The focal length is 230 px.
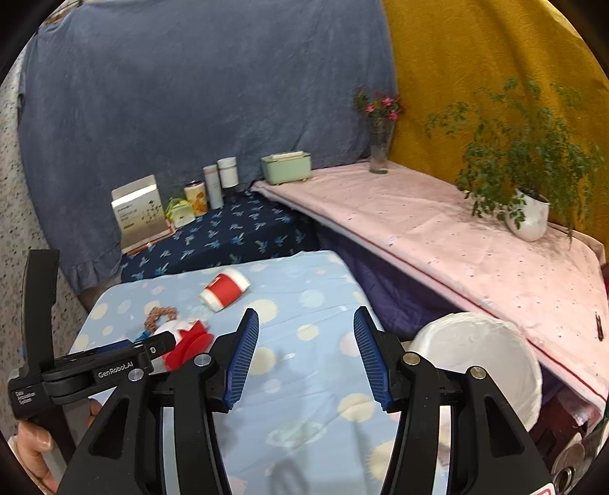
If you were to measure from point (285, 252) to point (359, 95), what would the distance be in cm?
86.2

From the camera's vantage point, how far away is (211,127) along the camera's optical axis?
81.5 cm

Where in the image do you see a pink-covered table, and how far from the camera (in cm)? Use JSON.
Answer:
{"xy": [456, 236], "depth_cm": 53.0}

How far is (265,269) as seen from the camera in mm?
526

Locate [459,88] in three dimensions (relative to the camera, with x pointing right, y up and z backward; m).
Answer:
(0.618, 0.675, -0.611)

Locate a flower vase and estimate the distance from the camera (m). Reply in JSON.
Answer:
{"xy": [381, 148], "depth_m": 1.027}

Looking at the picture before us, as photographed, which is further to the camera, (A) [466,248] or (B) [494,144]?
(B) [494,144]

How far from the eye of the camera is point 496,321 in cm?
30.3

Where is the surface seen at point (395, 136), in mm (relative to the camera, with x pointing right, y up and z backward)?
(465, 620, -1053)

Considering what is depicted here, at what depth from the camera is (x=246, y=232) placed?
0.765 meters

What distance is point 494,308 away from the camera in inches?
12.39

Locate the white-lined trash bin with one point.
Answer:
(483, 362)

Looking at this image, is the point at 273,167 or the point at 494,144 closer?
the point at 494,144

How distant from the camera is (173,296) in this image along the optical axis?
45.6 centimetres

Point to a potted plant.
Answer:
(529, 212)

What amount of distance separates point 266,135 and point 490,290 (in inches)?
39.76

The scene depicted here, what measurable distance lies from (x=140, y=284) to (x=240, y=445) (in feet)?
1.602

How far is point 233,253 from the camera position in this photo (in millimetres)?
739

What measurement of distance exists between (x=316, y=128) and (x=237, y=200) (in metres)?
0.517

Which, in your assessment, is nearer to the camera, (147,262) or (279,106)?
(147,262)

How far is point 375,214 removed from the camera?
0.650 meters

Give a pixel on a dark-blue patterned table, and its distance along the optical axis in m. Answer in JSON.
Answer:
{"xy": [228, 236], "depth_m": 0.748}
